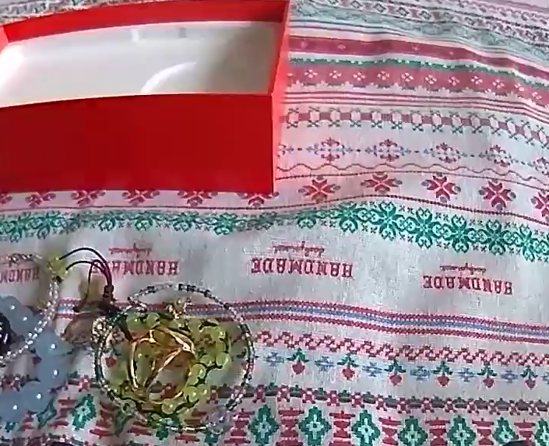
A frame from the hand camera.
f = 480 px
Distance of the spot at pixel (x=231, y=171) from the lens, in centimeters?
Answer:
Estimated at 21.9 centimeters.
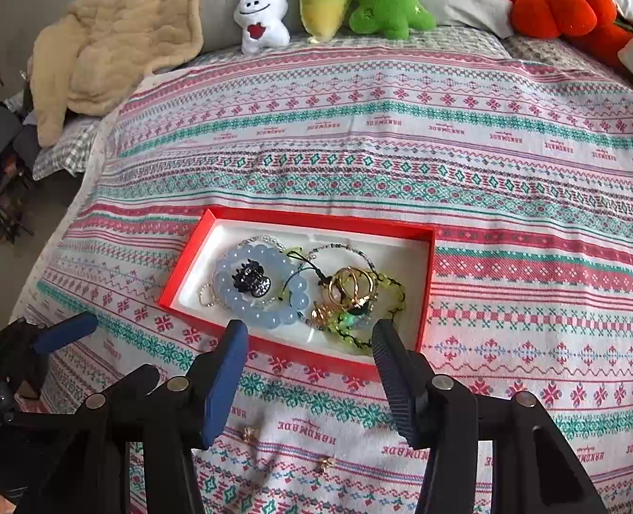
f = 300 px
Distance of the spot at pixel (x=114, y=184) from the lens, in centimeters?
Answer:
Estimated at 40.6 centimeters.
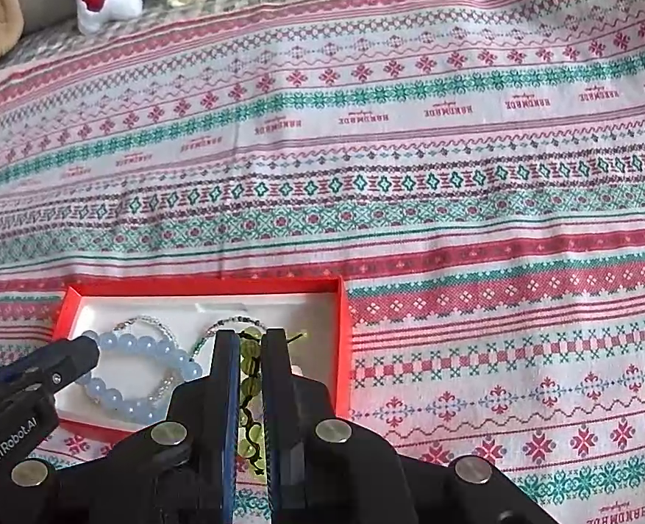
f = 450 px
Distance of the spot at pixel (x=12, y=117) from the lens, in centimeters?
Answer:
Estimated at 44.5 centimeters.
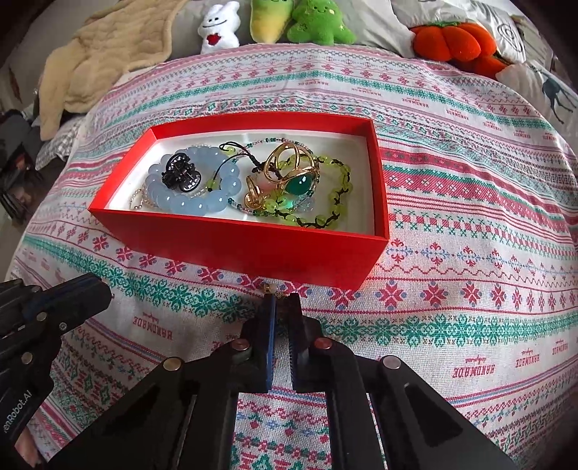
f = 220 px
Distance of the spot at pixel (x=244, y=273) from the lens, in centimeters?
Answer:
Estimated at 13.5 centimeters.
